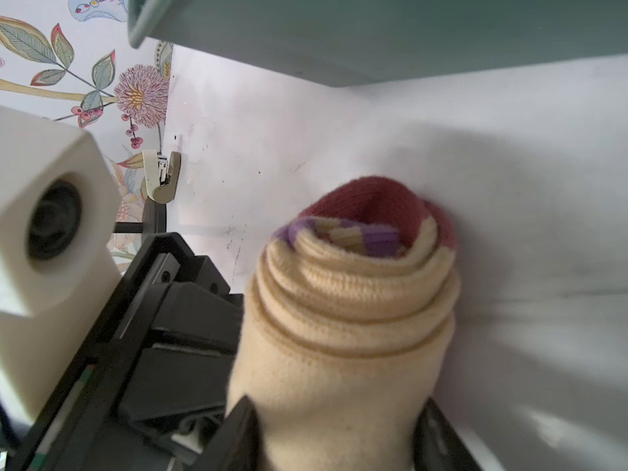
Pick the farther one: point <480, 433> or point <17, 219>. point <480, 433>
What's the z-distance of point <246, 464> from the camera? about 8.3 centimeters
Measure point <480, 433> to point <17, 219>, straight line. about 12.4 centimeters
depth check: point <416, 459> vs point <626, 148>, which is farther point <416, 459>
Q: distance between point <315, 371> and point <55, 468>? about 8.6 centimeters
